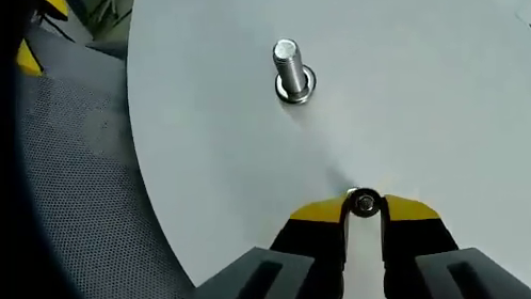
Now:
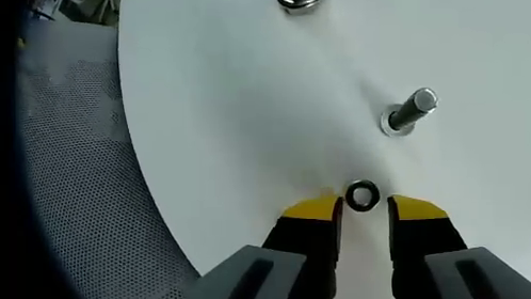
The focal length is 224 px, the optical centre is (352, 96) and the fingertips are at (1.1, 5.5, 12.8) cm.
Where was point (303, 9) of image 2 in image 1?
[297, 104]
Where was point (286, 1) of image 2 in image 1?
[283, 95]
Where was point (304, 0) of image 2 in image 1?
[298, 97]
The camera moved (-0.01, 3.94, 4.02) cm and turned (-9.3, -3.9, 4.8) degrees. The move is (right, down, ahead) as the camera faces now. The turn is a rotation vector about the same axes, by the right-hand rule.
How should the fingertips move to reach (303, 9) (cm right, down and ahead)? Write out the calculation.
Same point in image 1: (297, 104)
Lens distortion: too large to triangulate
Depth by eye ≈ 14.3 cm
Right of the camera ≈ -3.4 cm
Down from the camera ≈ -6.0 cm
From the fingertips = (right, down, depth) - fingertips = (-3.4, -6.0, 14.3) - (1.1, 5.5, 12.8) = (-4.5, -11.5, 1.5) cm
Between the fingers? no
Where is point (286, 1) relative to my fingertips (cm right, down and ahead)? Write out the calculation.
Same point in image 1: (283, 95)
Lens distortion: too large to triangulate
Depth by eye ≈ 13.9 cm
Right of the camera ≈ -4.5 cm
Down from the camera ≈ -6.5 cm
From the fingertips = (right, down, depth) - fingertips = (-4.5, -6.5, 13.9) - (1.1, 5.5, 12.8) = (-5.6, -12.0, 1.1) cm
Between the fingers? no
